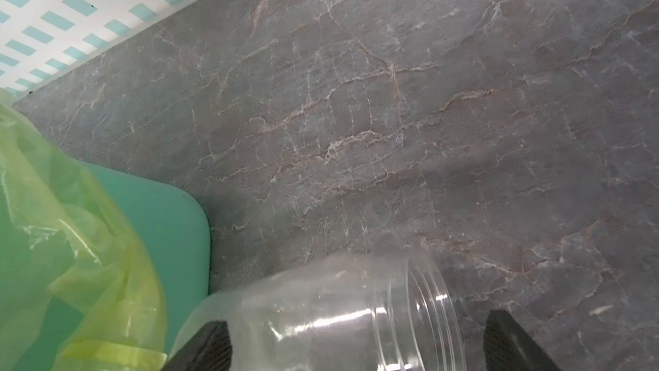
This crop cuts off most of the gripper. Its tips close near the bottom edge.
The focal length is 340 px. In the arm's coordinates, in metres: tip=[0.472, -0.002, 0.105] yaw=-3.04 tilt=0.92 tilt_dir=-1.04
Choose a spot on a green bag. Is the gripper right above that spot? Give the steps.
Green bag: at (2, 234)
Spot straight below the gripper: (436, 322)
Offset right in the image ≈ -0.150 m
Offset up in the image ≈ 0.032 m
Image right, in the arm's axes = (cos(yaw), sin(yaw)) = (cos(-3.04), sin(-3.04)) = (-0.995, -0.101)
Image up, in the arm's axes = (-sin(yaw), cos(yaw)) = (0.101, -0.995)
Move = offset right * image right + offset up * image up = -0.150 * (-0.995, -0.101) + 0.032 * (0.101, -0.995) = (0.152, -0.017) m
Goal = tip + move = (0.472, -0.002) + (0.152, -0.017) = (0.624, -0.019) m
Length of the move = sqrt(0.152^2 + (-0.017)^2) = 0.153 m
Lined up (within 0.02 m)? 0.153 >= 0.02, so no
